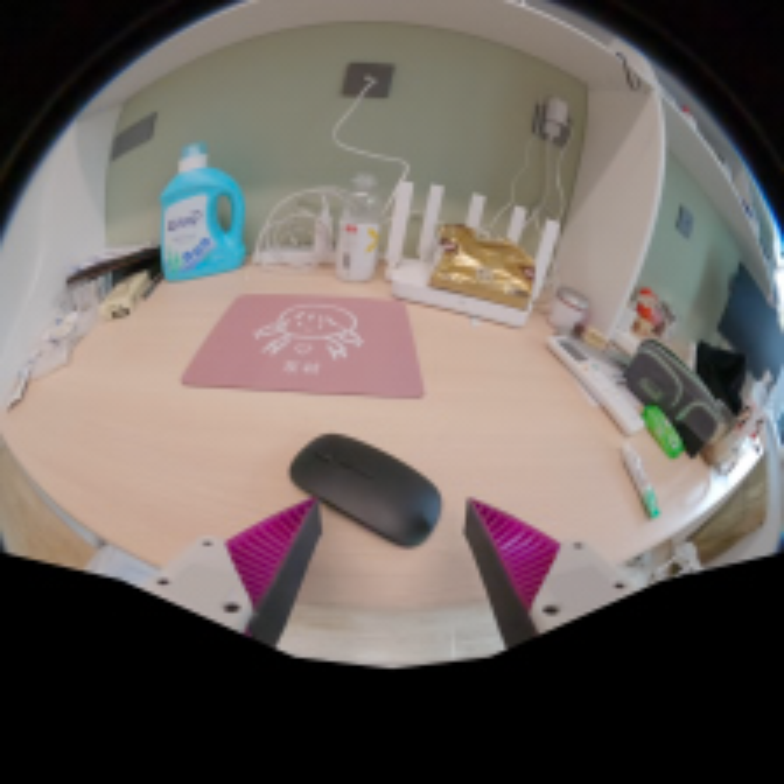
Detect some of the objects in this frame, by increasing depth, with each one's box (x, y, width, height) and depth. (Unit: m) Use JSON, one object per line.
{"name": "black computer mouse", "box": [290, 434, 151, 112], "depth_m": 0.198}
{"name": "white remote control", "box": [546, 336, 98, 98], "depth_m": 0.323}
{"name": "pink mouse pad", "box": [182, 294, 242, 105], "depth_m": 0.336}
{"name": "clear plastic bottle", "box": [336, 172, 46, 108], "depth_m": 0.410}
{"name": "gold foil package", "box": [430, 224, 106, 84], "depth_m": 0.414}
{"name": "blue detergent bottle", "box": [161, 144, 84, 136], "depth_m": 0.423}
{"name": "small glass jar", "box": [550, 287, 38, 45], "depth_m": 0.441}
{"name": "white wifi router", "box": [385, 182, 175, 144], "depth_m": 0.453}

